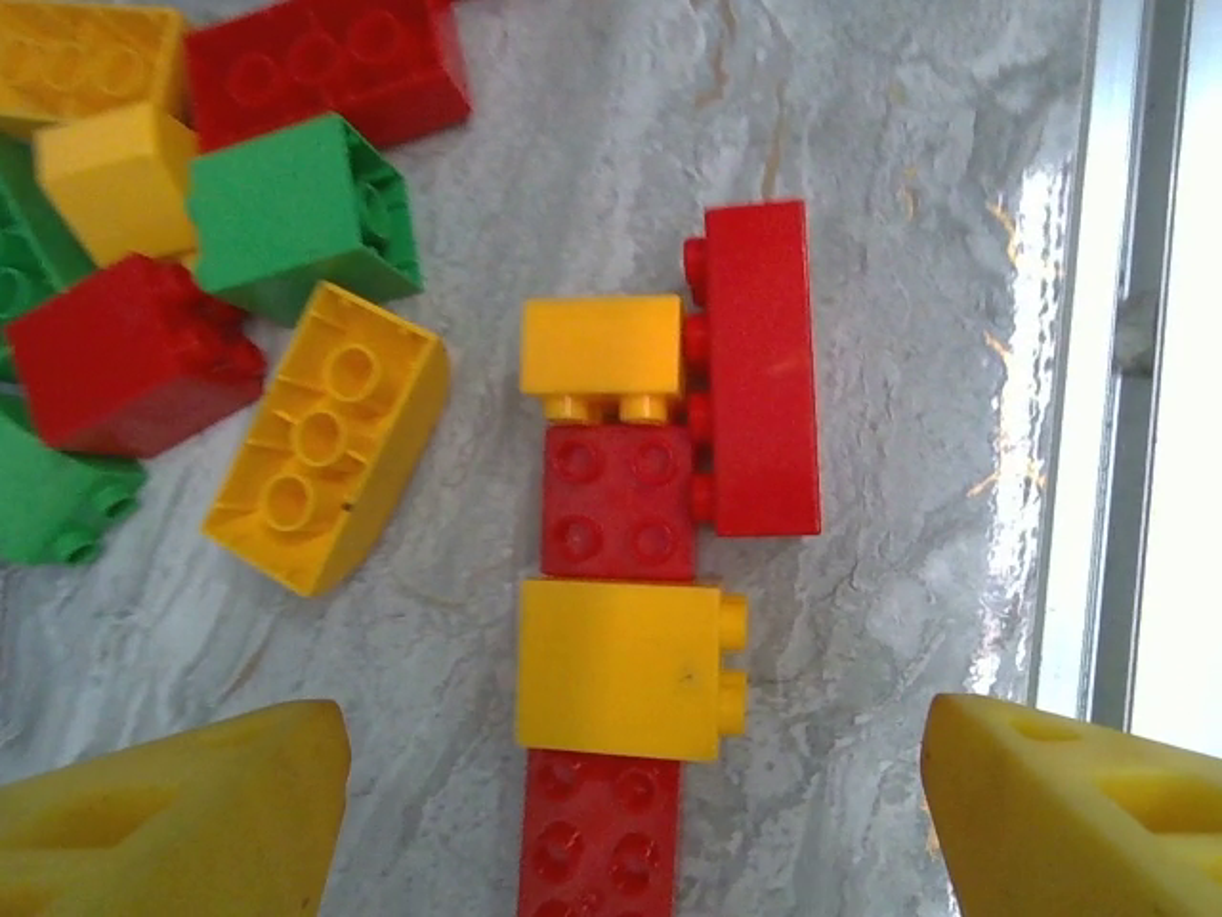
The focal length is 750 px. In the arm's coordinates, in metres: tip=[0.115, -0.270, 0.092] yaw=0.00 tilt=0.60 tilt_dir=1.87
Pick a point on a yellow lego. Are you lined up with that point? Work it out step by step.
Yellow lego: pixel (629, 669)
Spot straight below the gripper: (681, 681)
Offset right in the image ≈ -0.010 m
Offset up in the image ≈ 0.002 m
Image right, in the arm's axes = (cos(yaw), sin(yaw)) = (cos(0.00), sin(0.00)) = (1.000, 0.000)
Image up, in the arm's axes = (-sin(yaw), cos(yaw)) = (0.000, 1.000)
Move = offset right × image right + offset up × image up = -0.010 × (1.000, 0.000) + 0.002 × (0.000, 1.000) = (-0.010, 0.002) m
New position = tip + move = (0.115, -0.270) + (-0.010, 0.002) = (0.105, -0.268) m
Distance to move = √((-0.010)² + 0.002²) = 0.010 m
Lined up (within 0.02 m)? 0.010 < 0.02, so yes
